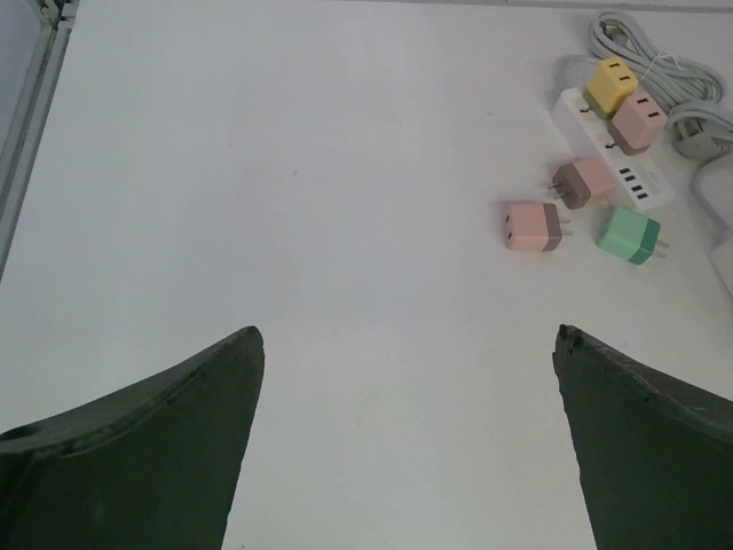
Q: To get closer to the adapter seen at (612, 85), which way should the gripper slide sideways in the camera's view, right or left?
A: right
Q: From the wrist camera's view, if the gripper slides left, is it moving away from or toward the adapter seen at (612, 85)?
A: away from
